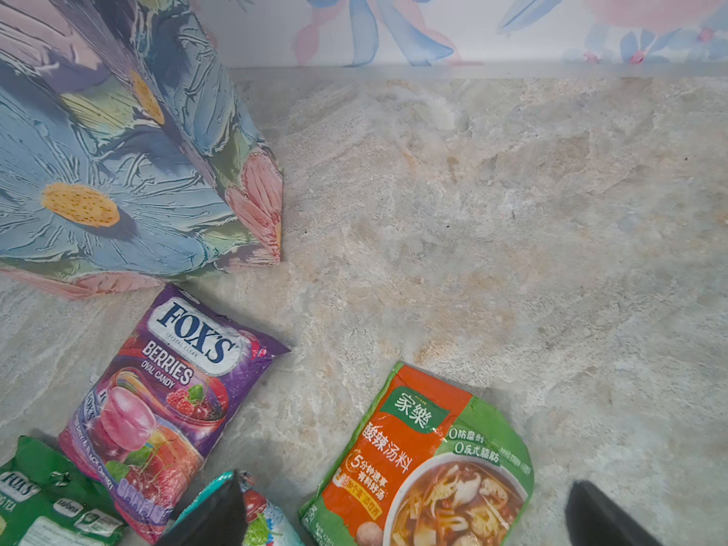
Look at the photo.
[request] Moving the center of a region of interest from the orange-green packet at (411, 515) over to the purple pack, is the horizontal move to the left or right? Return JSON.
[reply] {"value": "left"}
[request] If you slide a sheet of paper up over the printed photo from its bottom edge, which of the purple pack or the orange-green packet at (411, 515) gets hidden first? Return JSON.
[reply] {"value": "the orange-green packet"}
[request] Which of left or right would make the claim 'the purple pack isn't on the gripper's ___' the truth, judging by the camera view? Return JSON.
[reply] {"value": "right"}
